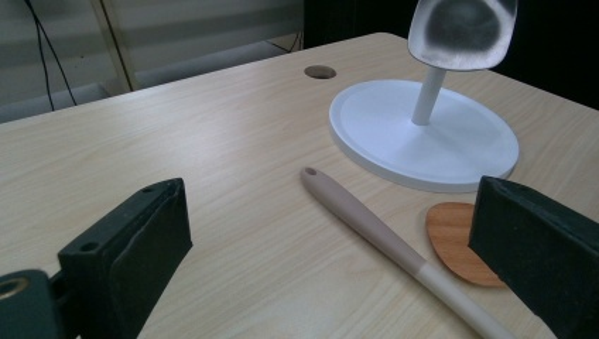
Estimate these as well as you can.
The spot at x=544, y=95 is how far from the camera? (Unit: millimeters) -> Approximately 436 mm.
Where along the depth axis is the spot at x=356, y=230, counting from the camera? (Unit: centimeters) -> Approximately 23.7 cm.
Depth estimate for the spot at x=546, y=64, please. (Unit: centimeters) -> Approximately 79.8 cm.
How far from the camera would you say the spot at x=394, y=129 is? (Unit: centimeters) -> Approximately 33.7 cm.
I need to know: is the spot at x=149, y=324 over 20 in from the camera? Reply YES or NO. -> NO.
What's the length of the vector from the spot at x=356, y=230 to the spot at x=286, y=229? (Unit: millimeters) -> Approximately 55 mm.
